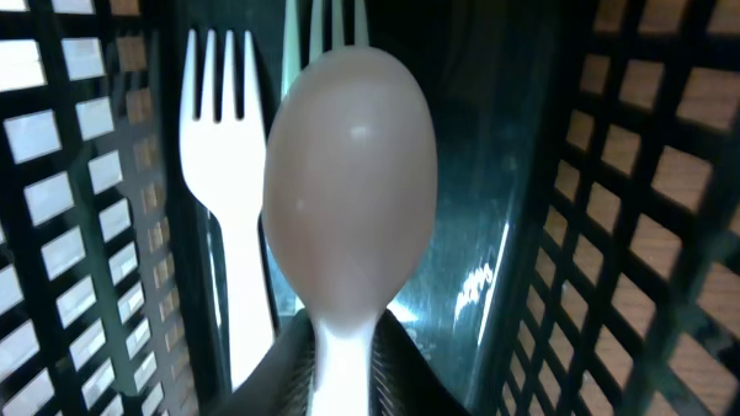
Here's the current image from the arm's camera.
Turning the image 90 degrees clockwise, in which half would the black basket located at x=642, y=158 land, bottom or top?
bottom
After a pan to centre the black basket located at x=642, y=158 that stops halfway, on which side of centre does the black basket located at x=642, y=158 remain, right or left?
right
